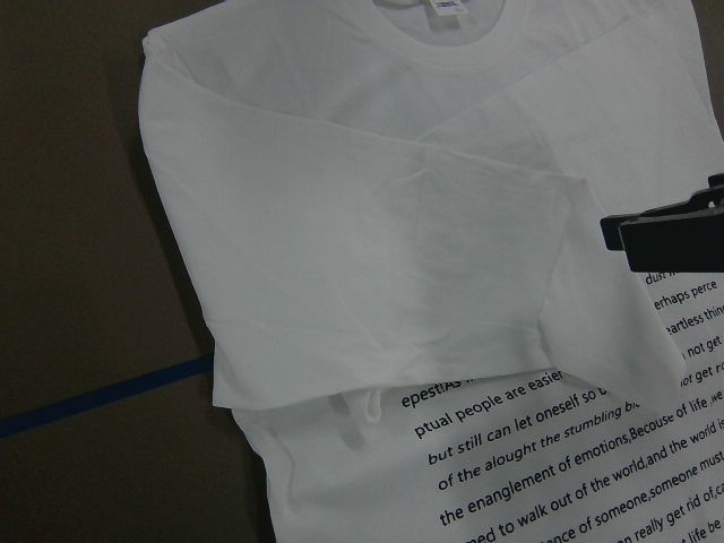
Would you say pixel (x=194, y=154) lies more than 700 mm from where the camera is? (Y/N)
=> N
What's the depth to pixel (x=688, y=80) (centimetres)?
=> 51.5 cm
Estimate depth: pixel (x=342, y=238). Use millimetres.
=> 380 mm
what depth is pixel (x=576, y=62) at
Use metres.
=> 0.481 m
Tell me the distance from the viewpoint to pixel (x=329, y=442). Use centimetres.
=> 34.6 cm
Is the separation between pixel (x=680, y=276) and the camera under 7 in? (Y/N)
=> N
